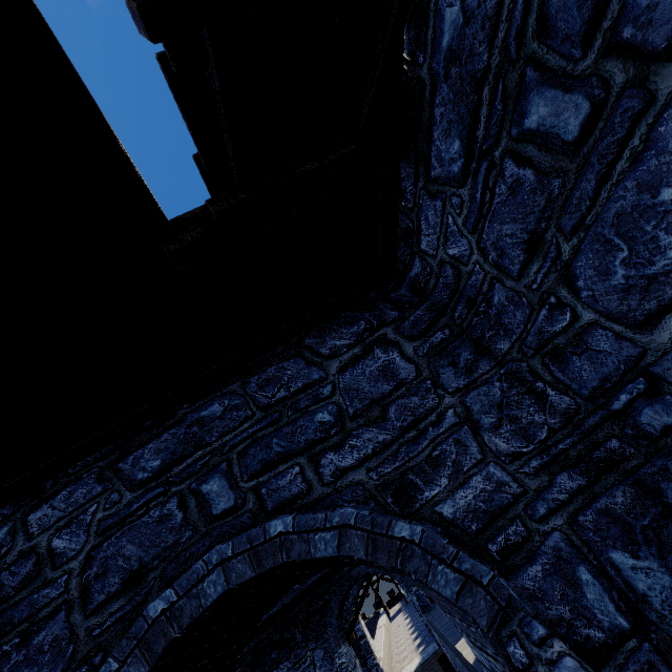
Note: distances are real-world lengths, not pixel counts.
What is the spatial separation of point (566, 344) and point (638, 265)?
82 cm

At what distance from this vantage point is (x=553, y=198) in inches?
79.3

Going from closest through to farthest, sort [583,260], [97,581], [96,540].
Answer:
[583,260], [97,581], [96,540]

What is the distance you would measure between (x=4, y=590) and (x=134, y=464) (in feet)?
3.90

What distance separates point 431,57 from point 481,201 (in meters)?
1.00

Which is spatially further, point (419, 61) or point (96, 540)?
point (96, 540)

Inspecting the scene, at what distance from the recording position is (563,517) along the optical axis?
2445mm

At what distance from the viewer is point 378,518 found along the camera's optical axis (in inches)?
98.4

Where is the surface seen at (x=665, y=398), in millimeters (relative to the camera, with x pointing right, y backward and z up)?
(2013, -2055, -382)

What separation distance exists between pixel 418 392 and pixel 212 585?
7.22 feet

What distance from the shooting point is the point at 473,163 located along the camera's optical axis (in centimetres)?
238

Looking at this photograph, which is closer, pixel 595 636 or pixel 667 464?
pixel 595 636

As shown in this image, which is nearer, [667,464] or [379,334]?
[667,464]

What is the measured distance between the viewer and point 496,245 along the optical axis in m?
2.58

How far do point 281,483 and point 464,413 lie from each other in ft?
5.56

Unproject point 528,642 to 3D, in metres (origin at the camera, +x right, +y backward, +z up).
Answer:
(1.15, -2.00, -1.82)

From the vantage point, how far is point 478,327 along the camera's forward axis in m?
3.19

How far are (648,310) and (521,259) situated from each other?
804mm

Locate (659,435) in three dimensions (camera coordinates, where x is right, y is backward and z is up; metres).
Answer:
(2.13, -2.21, -0.65)

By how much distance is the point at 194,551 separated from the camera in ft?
8.55

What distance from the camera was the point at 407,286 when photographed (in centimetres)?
379

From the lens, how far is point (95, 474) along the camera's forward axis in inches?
121

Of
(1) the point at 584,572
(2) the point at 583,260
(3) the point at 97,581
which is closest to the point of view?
(2) the point at 583,260
